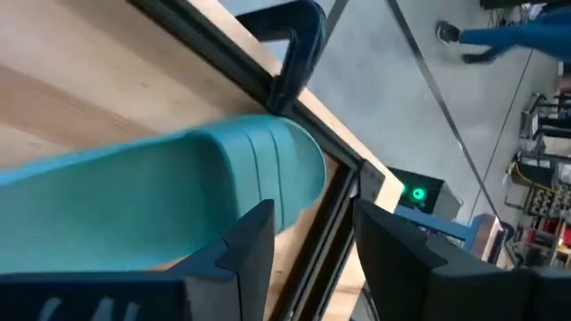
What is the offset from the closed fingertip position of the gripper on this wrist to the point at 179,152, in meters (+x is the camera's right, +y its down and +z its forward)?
(-0.091, -0.026, 0.101)

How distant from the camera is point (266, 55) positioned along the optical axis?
26.6 centimetres

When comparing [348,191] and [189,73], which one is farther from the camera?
[348,191]

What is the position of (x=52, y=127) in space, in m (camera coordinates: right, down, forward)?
(-0.142, -0.020, 0.171)

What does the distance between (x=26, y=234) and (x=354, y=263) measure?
359 mm

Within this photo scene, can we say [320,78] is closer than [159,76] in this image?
No

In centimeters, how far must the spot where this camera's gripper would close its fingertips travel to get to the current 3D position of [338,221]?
25.0

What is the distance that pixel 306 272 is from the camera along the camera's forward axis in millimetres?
328

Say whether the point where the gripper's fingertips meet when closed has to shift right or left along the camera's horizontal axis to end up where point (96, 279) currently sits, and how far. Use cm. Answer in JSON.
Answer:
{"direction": "left", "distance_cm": 3.4}

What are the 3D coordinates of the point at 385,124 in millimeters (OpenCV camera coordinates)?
(637, -249, 1932)

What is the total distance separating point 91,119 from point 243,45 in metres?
0.130

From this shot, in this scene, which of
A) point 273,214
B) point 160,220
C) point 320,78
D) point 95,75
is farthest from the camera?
point 320,78

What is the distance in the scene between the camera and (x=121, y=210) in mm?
197

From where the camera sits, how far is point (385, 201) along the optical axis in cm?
44.0

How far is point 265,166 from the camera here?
0.213m

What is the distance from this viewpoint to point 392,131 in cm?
200.2

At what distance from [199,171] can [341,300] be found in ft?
0.990

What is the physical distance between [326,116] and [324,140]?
2.6cm

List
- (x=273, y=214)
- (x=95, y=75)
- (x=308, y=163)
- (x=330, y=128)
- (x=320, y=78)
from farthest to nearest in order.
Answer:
(x=320, y=78)
(x=330, y=128)
(x=308, y=163)
(x=95, y=75)
(x=273, y=214)

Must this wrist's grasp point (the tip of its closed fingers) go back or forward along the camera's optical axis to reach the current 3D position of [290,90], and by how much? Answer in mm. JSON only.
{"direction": "forward", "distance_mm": 130}

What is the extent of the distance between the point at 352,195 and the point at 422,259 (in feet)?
0.980

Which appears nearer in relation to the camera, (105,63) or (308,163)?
(105,63)

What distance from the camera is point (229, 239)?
0.235ft

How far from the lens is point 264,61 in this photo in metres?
0.266

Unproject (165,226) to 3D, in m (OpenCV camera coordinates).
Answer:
(-0.094, 0.048, 0.217)

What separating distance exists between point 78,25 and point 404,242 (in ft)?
0.685

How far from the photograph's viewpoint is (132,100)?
0.648 feet
